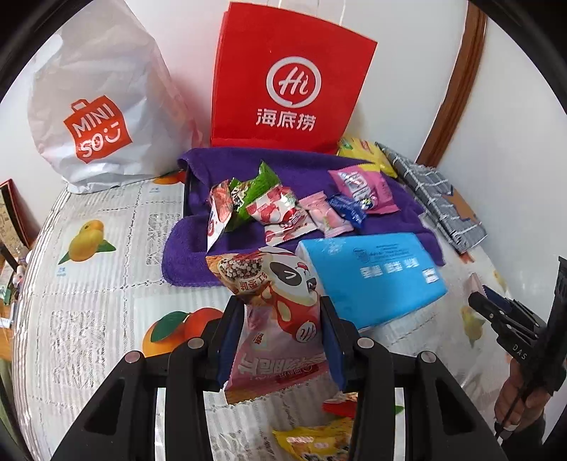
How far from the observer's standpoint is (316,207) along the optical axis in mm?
266

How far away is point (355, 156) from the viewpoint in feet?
1.293

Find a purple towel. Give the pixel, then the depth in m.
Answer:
[191,248], 0.175 m

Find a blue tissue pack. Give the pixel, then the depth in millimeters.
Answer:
(376,280), 163 millimeters

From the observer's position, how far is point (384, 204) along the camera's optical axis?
0.301 m

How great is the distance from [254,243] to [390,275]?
0.141m

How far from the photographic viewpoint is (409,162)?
0.521 m

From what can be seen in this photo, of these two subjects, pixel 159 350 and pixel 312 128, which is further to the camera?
pixel 312 128

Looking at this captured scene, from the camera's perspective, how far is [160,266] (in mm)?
195

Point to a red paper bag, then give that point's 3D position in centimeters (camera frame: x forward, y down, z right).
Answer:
(287, 78), at (24.5, -24.1, 1.1)

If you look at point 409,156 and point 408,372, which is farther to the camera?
point 409,156

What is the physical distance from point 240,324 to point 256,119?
0.983 feet

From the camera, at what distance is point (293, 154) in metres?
0.341

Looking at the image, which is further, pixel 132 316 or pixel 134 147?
pixel 134 147

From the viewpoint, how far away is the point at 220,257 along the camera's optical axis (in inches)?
4.31

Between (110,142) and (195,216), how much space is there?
0.171 metres

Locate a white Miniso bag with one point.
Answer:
(96,96)

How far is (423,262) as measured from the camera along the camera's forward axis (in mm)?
192

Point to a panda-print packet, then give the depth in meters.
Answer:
(280, 280), 0.096 meters

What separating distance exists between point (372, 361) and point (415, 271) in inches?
6.14

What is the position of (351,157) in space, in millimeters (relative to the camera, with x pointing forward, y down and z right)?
(390, -174, 142)

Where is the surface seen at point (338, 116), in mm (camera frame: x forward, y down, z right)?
(309, -217, 99)
